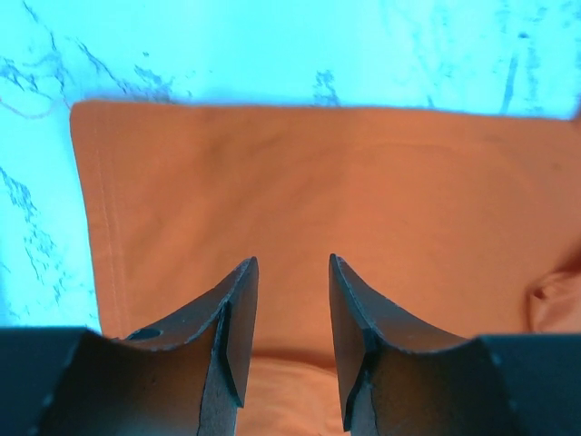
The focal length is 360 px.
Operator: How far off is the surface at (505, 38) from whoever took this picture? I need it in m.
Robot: 0.262 metres
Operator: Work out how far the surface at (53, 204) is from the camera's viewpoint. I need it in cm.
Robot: 21.0 centimetres
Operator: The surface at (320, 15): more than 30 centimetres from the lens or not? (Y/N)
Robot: N
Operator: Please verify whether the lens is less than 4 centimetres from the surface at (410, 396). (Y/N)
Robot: N
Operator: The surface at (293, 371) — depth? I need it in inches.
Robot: 11.7 inches
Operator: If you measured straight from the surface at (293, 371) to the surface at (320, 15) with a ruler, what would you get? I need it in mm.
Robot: 266 millimetres
